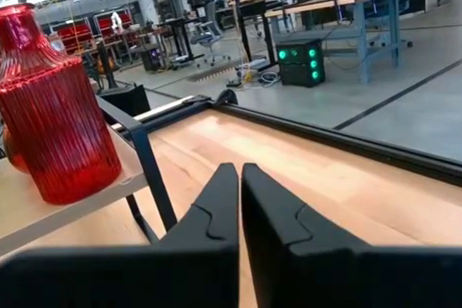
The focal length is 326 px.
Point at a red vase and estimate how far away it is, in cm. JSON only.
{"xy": [48, 113], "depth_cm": 19.7}
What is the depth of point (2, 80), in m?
0.197
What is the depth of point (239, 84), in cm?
415.0
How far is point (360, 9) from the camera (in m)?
2.895
